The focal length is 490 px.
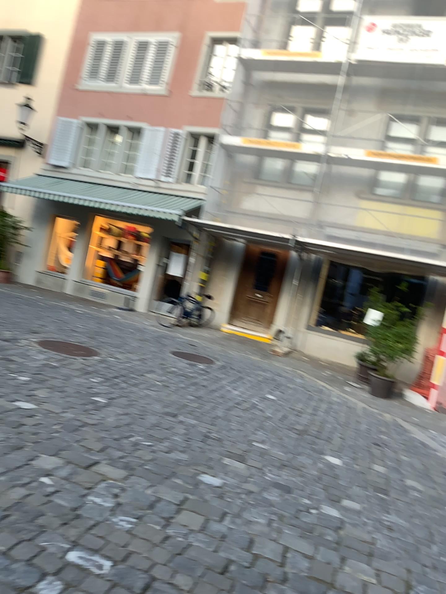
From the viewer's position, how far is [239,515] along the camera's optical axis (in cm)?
279

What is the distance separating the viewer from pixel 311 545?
8.73 feet

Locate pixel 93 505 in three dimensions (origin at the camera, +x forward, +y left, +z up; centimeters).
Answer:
(249, 65, -109)

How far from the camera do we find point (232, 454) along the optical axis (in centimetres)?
379

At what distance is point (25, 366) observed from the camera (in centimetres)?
478

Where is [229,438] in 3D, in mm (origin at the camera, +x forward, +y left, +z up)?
(4188, -66, -1259)

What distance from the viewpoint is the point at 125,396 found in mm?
4637

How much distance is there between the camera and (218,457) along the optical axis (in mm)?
3658

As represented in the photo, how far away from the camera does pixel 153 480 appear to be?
9.73 ft

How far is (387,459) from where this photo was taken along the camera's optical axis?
4.76 meters

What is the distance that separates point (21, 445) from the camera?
2.97m

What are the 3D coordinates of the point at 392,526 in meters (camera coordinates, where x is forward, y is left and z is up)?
(3.18, -1.10, -1.53)

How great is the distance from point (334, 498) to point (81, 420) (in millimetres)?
1903

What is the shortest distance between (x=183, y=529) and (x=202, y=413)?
7.51ft
